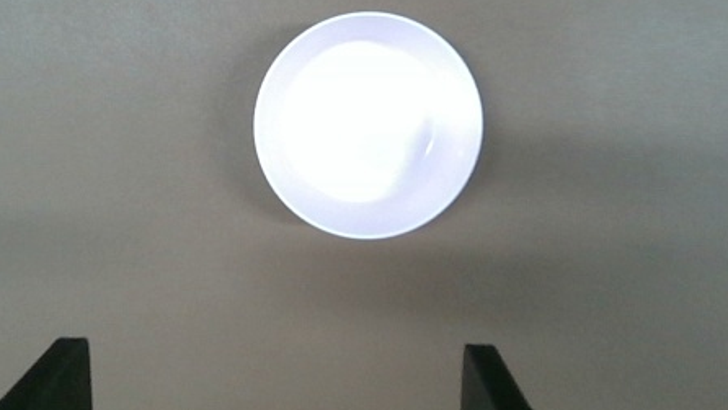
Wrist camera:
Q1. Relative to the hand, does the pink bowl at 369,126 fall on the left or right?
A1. Right

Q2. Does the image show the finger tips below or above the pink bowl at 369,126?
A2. Below

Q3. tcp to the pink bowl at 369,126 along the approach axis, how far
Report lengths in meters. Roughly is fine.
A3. 0.22 meters

